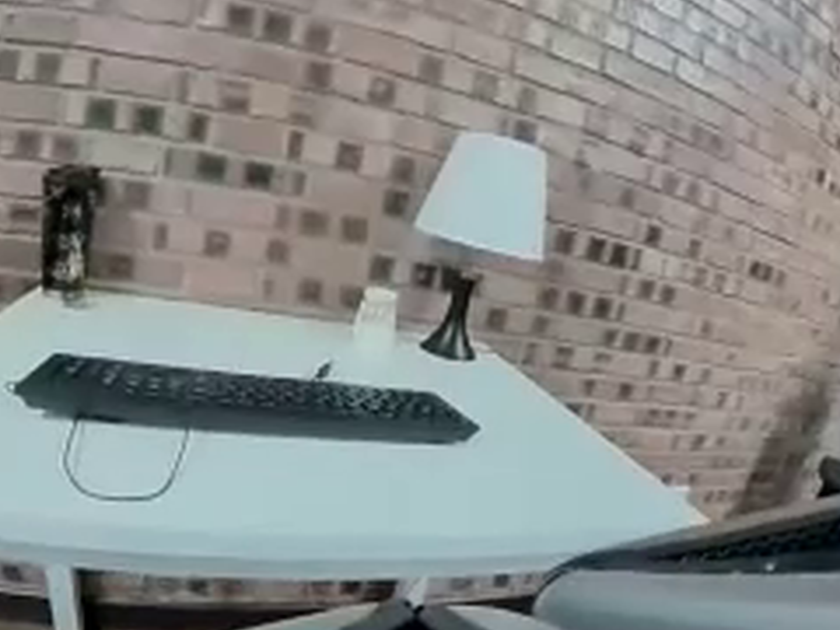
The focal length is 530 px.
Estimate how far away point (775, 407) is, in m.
1.424
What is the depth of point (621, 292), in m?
1.110
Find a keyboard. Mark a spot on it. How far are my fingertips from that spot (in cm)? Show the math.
Where the fingertips would meet: pixel (442, 596), depth ≈ 11.0 cm
Keyboard: pixel (243, 400), depth ≈ 50.2 cm
Forward = object depth - fingertip depth = 50.2 - 11.0 = 39.2 cm
Right of the fingertips ≈ -16.7 cm
Down from the fingertips ≈ -0.7 cm
Distance = √(forward² + right² + down²) = √(39.2² + (-16.7)² + (-0.7)²) = 42.6 cm
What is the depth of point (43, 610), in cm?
93.2
